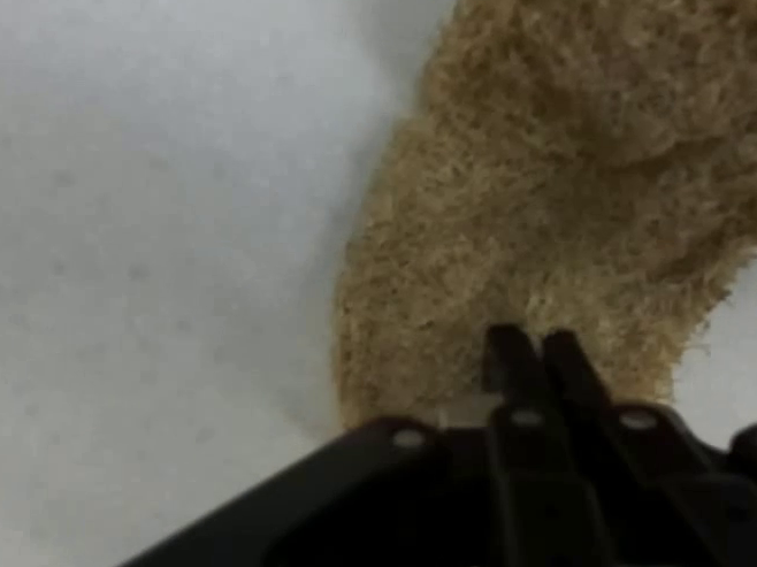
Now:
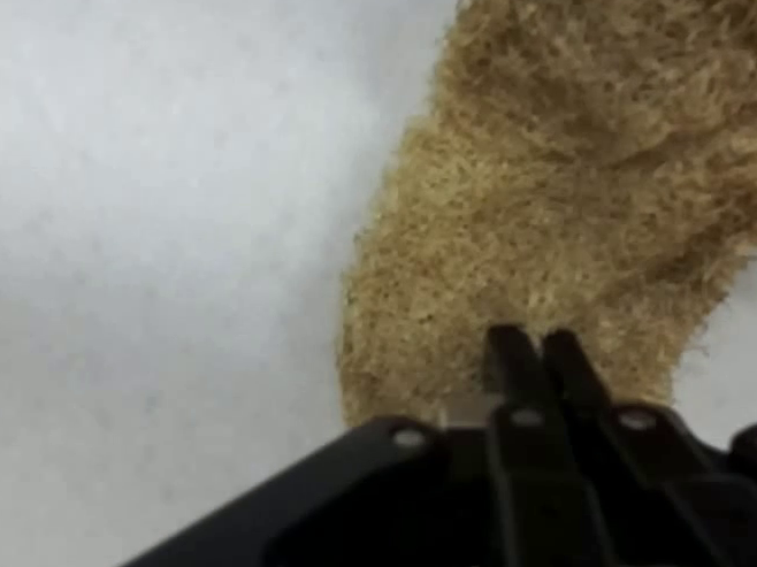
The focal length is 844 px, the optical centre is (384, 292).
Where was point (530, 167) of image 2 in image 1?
moved
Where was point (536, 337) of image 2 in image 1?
moved
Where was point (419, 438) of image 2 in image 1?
on the gripper
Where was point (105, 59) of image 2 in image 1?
out of view
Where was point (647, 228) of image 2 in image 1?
moved
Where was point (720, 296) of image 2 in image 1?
moved
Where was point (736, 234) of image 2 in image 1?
moved
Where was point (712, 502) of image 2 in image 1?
on the gripper
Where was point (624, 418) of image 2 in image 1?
on the gripper
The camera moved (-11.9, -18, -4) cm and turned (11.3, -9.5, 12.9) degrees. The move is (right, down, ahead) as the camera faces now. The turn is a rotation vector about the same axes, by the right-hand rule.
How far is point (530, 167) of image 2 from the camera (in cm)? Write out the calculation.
Match in image 1: it moved, so can't triangulate
Estimated depth ~ 16.2 cm
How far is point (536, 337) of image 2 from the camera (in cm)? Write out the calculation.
Match in image 1: it moved, so can't triangulate
Estimated depth ~ 17.0 cm
